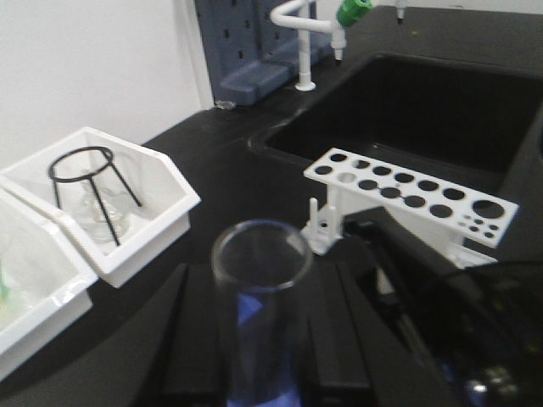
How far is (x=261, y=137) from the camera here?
31.24 inches

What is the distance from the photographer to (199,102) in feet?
2.999

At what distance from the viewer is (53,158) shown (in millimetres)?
616

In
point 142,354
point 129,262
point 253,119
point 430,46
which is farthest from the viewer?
point 430,46

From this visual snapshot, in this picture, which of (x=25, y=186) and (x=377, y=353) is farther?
(x=25, y=186)

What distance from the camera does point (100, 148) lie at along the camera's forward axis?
558 mm

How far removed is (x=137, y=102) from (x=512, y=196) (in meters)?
0.640

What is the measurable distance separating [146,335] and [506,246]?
53.7 cm

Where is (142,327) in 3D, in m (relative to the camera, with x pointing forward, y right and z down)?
(0.087, -0.025, 0.029)

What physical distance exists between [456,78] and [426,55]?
114 mm

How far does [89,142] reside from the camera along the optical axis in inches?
25.42

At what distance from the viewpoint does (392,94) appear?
3.405ft

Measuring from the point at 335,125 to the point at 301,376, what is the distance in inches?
36.38

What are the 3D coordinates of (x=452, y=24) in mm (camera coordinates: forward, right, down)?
(1173, 522, -457)

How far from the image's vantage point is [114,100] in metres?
0.748

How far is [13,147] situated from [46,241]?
0.830ft

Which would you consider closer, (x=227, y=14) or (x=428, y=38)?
(x=227, y=14)

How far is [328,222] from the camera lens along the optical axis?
0.522 meters

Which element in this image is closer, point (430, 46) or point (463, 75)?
point (463, 75)

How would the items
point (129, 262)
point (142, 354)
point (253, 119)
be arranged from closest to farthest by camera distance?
point (142, 354), point (129, 262), point (253, 119)

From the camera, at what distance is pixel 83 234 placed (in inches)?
18.54

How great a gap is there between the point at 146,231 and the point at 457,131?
0.761 metres

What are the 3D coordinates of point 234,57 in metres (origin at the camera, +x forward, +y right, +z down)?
(0.917, -0.066, -0.287)
